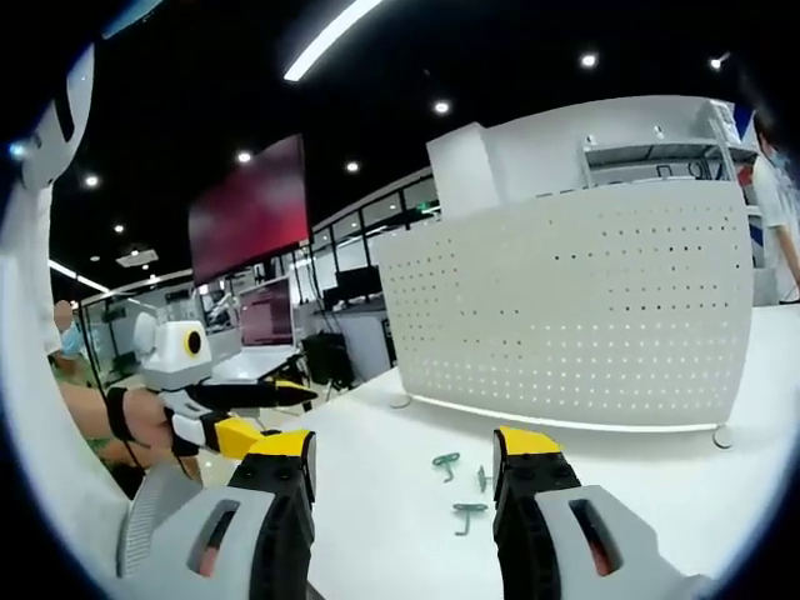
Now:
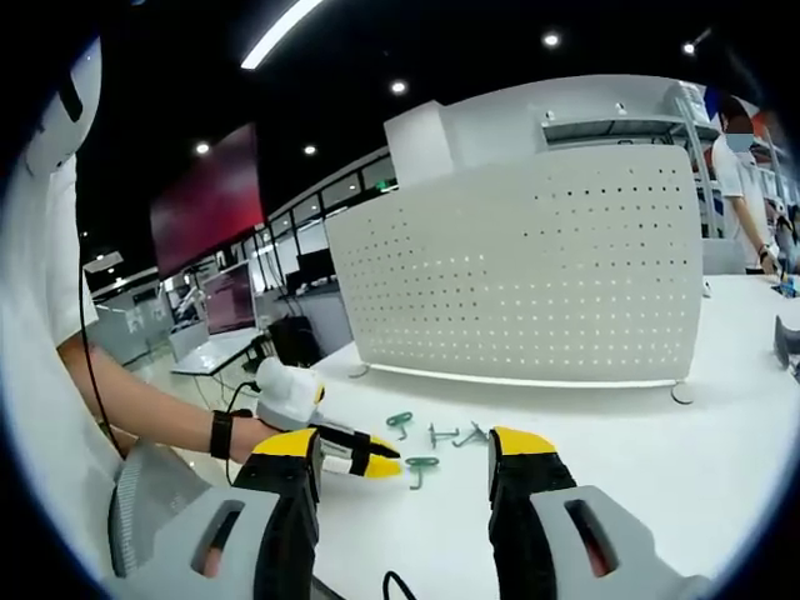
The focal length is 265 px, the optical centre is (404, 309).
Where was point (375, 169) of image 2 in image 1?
[417, 190]
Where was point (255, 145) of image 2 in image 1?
[302, 157]
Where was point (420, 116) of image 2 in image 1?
[462, 138]
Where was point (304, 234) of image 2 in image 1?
[343, 250]
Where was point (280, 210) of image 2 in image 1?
[320, 225]
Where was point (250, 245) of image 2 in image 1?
[288, 257]
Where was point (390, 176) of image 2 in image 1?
[432, 198]
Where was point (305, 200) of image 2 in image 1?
[345, 217]
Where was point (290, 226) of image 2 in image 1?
[329, 242]
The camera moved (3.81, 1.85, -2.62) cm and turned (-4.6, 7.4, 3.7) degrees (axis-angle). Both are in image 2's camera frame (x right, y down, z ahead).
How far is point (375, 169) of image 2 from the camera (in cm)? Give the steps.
In image 1: (417, 190)
Lens distortion: too large to triangulate
Depth by eye: about 364.8 cm
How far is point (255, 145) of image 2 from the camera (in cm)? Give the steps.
In image 1: (302, 157)
Lens distortion: too large to triangulate
Depth by eye: about 56.3 cm
